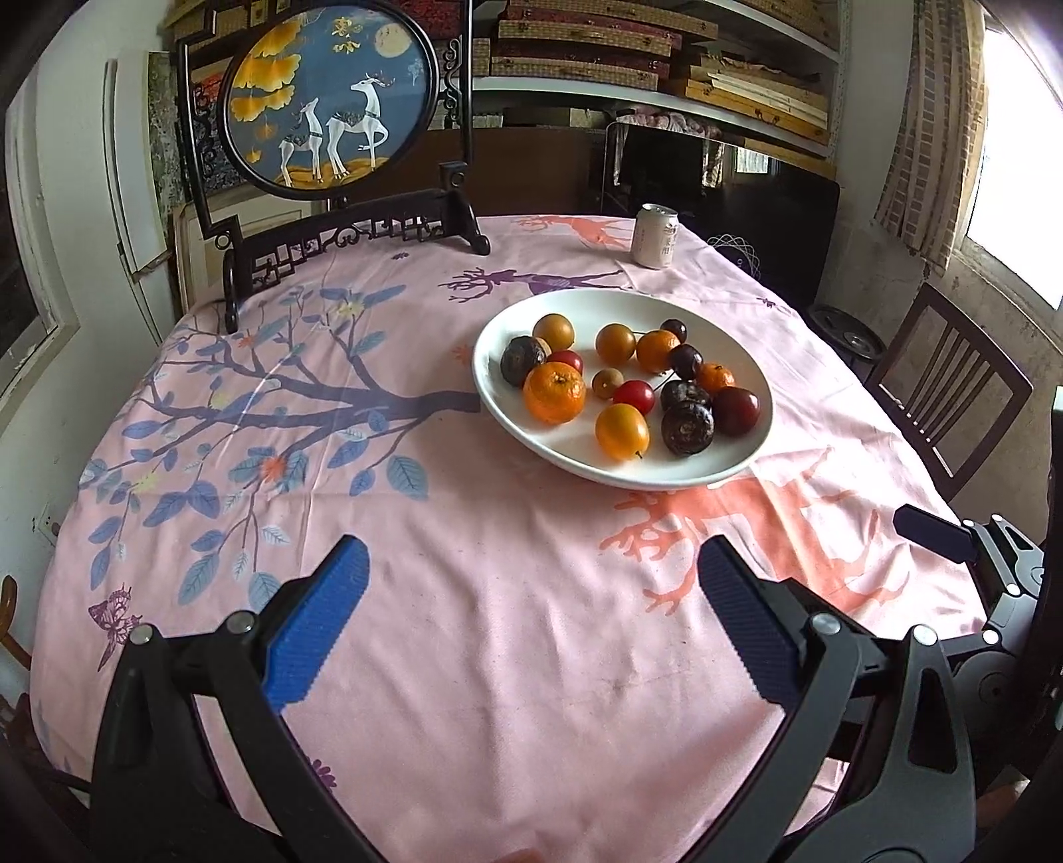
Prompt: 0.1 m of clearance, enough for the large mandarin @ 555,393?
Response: Yep.

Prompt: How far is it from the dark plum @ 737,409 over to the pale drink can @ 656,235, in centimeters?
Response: Somewhere around 35.1 cm.

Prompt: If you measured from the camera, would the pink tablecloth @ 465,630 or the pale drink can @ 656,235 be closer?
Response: Closer: the pink tablecloth

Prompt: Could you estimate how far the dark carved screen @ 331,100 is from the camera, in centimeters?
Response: Around 35.7 cm.

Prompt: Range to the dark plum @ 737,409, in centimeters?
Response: The camera is 28.6 cm from the dark plum @ 737,409.

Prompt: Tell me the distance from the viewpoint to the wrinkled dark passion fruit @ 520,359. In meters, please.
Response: Somewhere near 0.315 m.

